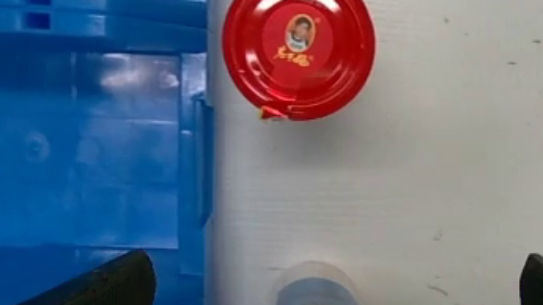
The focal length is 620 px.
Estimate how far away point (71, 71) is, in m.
0.379
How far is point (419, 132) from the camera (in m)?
0.408
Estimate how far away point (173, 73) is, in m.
0.384
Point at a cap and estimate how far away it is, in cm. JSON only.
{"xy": [299, 29], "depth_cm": 25.9}
